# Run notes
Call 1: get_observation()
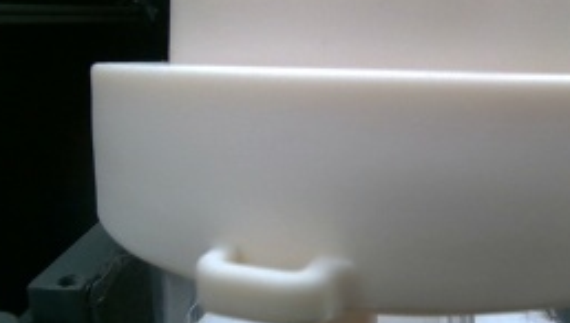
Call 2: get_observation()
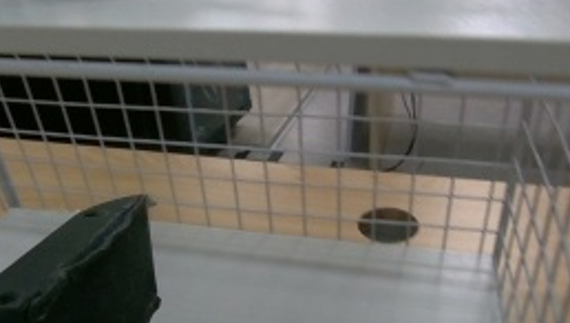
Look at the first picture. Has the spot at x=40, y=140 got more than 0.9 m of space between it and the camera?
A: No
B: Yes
B
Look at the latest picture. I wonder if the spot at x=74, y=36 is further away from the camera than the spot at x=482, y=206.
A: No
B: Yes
A
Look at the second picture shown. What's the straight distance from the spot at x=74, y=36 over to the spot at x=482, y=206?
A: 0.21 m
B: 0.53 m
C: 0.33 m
C
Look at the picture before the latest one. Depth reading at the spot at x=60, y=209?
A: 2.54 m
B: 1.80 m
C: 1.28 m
C
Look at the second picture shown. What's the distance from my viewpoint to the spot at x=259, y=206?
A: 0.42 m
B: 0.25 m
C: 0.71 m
A
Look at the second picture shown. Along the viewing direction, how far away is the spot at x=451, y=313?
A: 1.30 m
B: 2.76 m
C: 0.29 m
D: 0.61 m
C
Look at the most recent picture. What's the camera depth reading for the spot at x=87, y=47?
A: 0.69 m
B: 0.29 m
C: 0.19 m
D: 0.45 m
C
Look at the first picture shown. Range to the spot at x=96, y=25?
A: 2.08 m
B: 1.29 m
B
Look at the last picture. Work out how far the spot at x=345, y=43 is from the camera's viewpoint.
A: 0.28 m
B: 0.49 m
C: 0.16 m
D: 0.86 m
C
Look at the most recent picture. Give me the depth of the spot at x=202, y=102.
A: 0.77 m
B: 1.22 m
B
